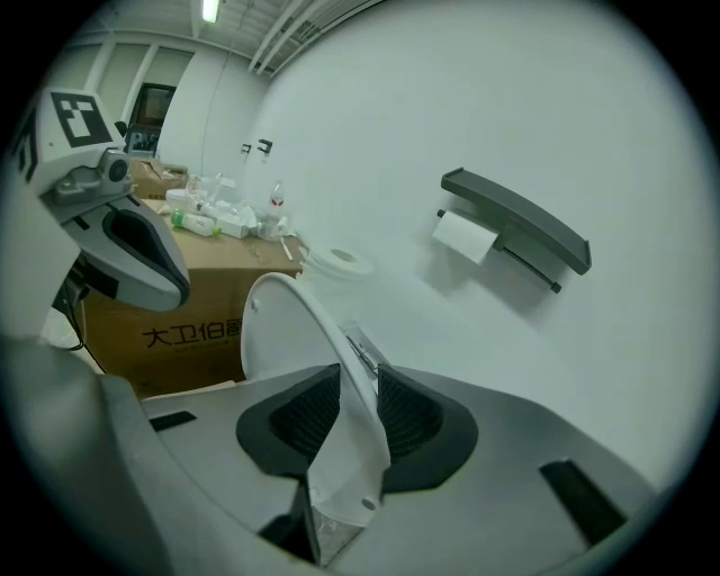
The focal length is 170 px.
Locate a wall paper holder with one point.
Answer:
(519, 225)

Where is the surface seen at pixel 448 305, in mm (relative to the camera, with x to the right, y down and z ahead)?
(197, 47, 355)

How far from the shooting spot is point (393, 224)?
43.3 cm

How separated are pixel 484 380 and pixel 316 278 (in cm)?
40.6

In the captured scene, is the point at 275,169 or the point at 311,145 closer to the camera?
the point at 311,145

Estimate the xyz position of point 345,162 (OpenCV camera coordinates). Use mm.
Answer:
(-53, -438, 531)

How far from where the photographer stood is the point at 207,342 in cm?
42.3

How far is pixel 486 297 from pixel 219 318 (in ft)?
2.294

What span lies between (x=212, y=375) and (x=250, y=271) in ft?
1.598

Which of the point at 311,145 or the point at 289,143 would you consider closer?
the point at 311,145

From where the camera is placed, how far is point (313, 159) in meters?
0.669

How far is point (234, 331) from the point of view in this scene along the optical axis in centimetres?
48.2

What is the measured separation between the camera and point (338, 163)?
0.558 metres

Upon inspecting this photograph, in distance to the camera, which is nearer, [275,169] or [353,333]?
[353,333]

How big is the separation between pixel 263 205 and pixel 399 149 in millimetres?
628

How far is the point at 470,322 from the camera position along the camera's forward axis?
324 millimetres

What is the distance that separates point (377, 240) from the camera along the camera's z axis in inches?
18.49

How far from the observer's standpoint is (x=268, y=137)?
3.846 feet
